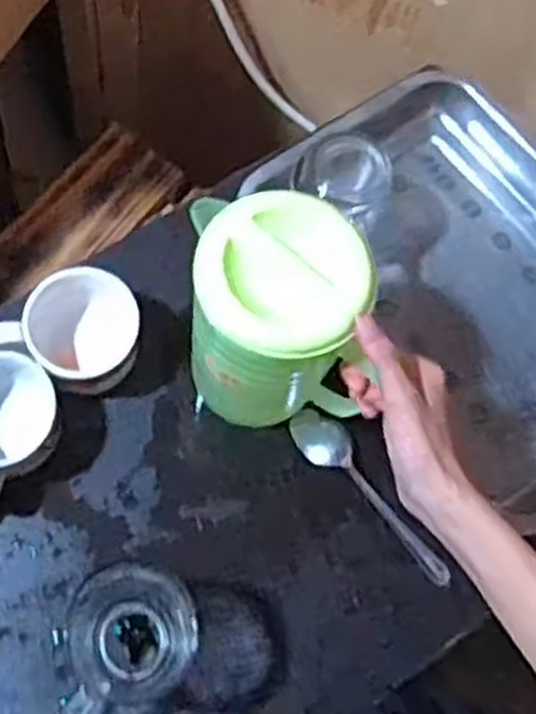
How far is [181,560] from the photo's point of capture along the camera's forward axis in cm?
67.5

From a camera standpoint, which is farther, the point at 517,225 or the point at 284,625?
the point at 517,225

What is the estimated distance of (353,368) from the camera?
573mm

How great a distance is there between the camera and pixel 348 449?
0.714 m

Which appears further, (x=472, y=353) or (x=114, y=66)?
(x=114, y=66)

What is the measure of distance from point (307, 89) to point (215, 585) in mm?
548

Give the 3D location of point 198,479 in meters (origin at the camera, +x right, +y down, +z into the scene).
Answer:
(-0.056, 0.092, 0.704)

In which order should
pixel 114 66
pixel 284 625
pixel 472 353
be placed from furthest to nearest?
pixel 114 66 > pixel 472 353 > pixel 284 625

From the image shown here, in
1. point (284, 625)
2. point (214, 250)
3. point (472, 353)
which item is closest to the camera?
point (214, 250)

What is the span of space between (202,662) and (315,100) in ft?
1.948

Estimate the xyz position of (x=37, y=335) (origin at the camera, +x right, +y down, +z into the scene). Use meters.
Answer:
(-0.177, -0.016, 0.667)

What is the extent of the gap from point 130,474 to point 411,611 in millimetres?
223

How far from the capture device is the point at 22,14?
0.879 m

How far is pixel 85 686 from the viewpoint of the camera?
637 mm

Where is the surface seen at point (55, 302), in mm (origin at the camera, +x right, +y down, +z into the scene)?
(-167, -43, 686)

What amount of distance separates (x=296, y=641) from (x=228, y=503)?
10.5 centimetres

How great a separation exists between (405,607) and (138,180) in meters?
0.464

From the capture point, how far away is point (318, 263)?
0.554 m

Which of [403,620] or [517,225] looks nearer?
[403,620]

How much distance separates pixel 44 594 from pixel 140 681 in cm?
9.0

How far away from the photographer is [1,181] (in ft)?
3.333

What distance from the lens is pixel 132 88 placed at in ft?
3.501

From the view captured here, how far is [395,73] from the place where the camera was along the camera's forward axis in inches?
35.26
